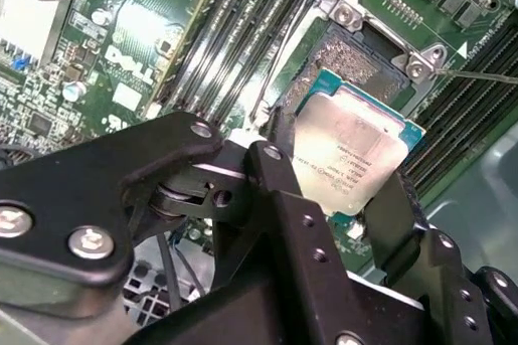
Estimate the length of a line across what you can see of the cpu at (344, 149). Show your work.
True size ≈ 4.3 cm
Edges: (296, 119), (388, 178)
Apparent size = √((388 − 296)² + (178 − 119)²) = 109 px
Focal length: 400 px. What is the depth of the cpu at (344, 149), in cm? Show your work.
Distance = focal length × true size / apparent size = 400 × 4.3 / 109 = 15.8 cm
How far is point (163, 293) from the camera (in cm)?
29.7
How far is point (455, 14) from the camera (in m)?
0.193
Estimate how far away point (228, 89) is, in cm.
21.3
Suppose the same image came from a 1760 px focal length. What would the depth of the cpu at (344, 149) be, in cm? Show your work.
Distance = focal length × true size / apparent size = 1760 × 4.3 / 109 = 69.4 cm
